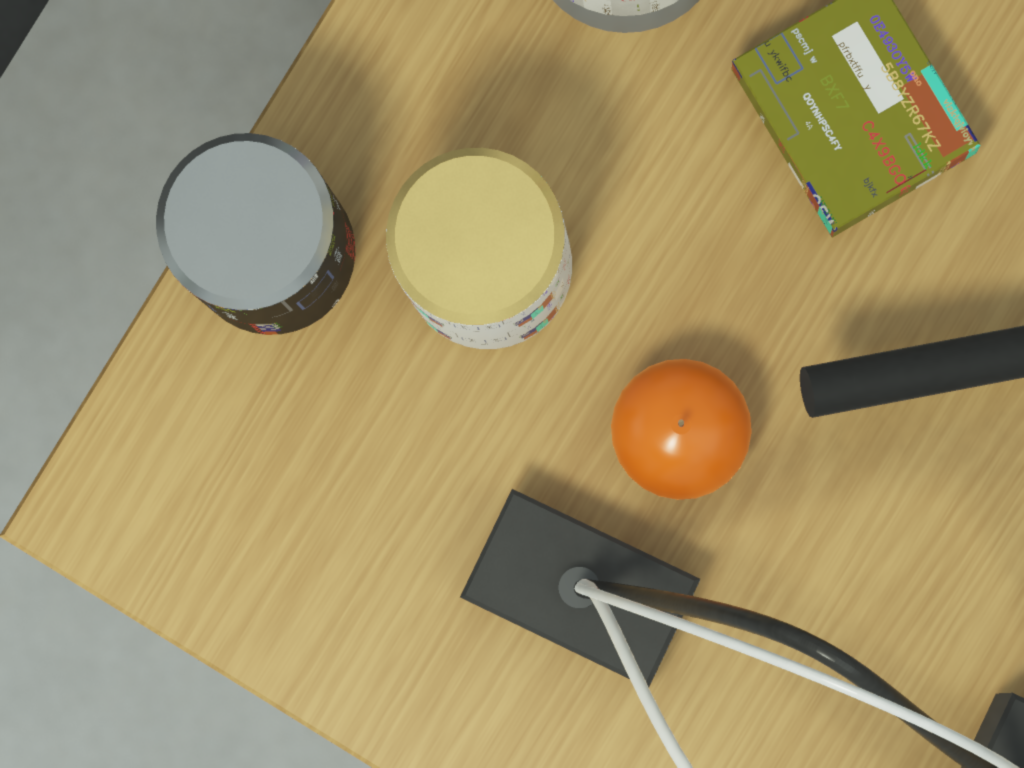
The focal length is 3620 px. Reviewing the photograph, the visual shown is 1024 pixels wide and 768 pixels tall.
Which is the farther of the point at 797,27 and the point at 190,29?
the point at 190,29

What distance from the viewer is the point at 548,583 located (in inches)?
61.15

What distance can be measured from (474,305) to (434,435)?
121 mm

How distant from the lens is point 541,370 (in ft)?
5.234

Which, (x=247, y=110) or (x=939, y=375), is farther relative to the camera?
(x=247, y=110)

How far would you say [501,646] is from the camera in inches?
62.41

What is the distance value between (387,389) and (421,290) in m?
0.117

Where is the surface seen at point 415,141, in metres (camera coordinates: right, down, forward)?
(-0.043, -0.108, 1.607)

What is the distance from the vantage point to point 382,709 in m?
1.585

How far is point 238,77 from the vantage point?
2.531m

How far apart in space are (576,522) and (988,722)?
0.640 ft

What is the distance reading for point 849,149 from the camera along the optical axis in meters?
1.571

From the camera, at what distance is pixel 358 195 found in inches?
63.23

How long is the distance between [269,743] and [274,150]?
3.449ft

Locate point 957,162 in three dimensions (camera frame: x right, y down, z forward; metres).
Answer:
(0.195, -0.097, 1.585)

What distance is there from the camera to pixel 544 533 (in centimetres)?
155.5

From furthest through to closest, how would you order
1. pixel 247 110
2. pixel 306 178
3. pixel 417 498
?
1. pixel 247 110
2. pixel 417 498
3. pixel 306 178
